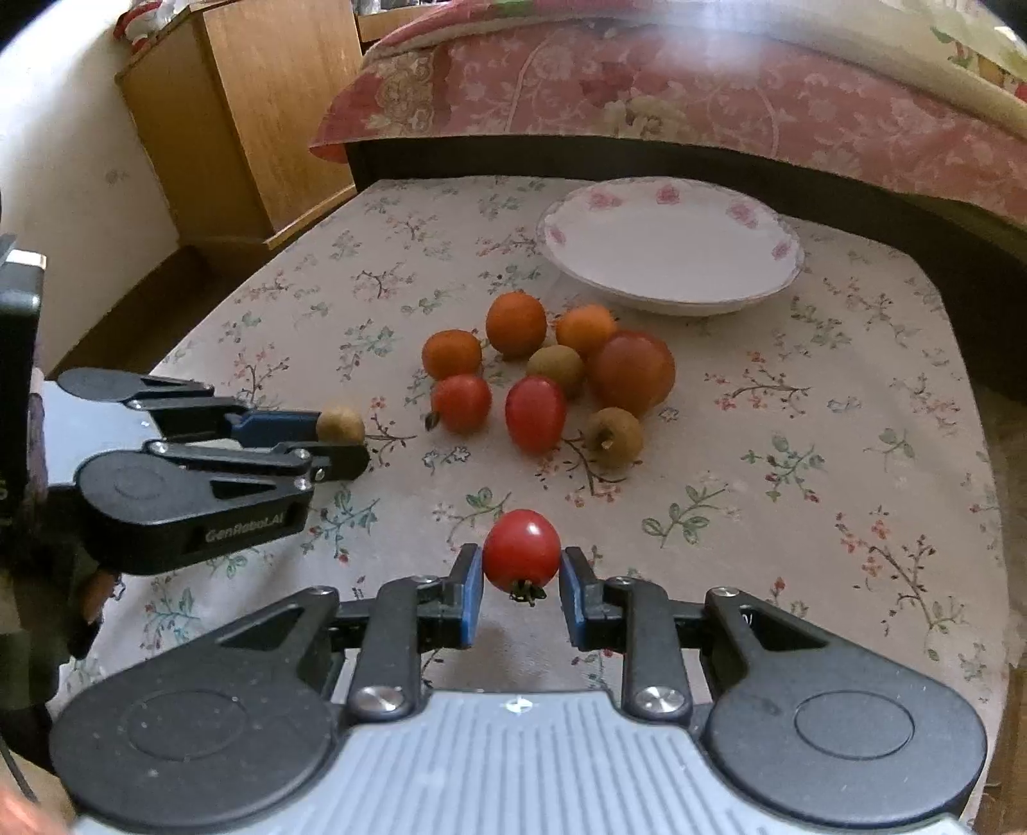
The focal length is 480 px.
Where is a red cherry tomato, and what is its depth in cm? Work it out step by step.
Position in the image: (522, 551)
Edge pixels: (504, 591), (542, 515)
Span in pixels = sqrt((542 - 504)^2 + (591 - 515)^2) = 85 px
Physical span: about 2.6 cm
Depth = focal length * physical span / span in pixels = 480 * 2.6 / 85 = 14.7 cm
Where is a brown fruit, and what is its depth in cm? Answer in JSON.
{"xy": [341, 424], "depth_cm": 22.5}
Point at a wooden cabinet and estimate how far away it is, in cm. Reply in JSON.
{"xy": [257, 110], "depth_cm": 60.4}
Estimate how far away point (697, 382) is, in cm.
24.3
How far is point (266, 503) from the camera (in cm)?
14.3
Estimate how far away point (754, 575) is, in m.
0.176
